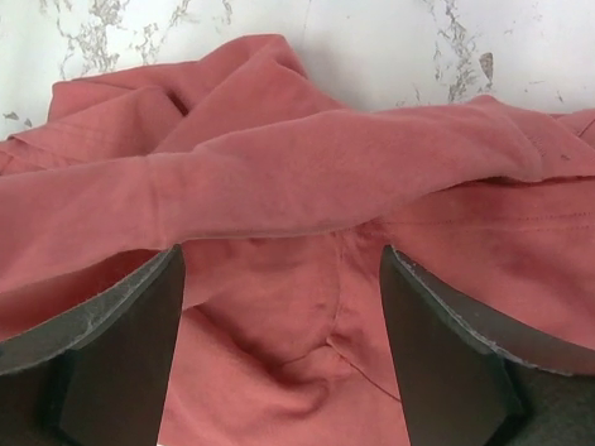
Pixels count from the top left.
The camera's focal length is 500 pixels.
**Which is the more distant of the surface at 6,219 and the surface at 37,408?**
The surface at 6,219

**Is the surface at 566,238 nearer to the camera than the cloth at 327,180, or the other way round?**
The cloth at 327,180

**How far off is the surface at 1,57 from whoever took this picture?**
39.9 cm

